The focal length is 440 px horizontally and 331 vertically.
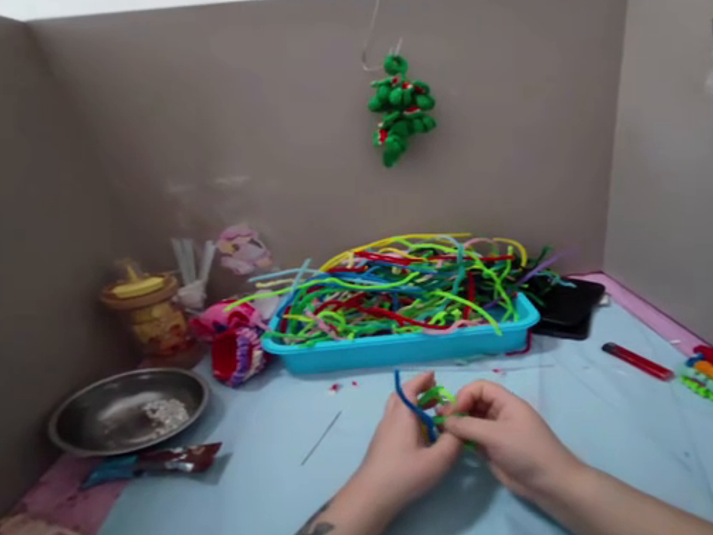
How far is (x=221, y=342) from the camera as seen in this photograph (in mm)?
642

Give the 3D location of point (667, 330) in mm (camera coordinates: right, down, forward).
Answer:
(438, 119, 585)

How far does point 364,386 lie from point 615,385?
0.981 feet

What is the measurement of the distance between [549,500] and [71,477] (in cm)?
46.1

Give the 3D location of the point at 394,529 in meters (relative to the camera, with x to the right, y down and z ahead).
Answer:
(0.033, 0.282, 0.374)

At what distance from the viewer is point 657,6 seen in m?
0.497

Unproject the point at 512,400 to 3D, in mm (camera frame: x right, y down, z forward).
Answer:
(138, 154, 382)

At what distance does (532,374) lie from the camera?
53.2cm

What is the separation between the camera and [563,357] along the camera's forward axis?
552 millimetres

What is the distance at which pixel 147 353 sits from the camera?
2.152 feet

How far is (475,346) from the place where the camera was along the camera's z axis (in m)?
0.582

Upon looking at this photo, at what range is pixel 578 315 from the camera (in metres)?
0.641

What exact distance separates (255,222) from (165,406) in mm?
351

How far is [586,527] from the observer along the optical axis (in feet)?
1.005

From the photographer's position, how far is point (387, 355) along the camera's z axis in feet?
1.916

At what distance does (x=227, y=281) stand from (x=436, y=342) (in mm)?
384
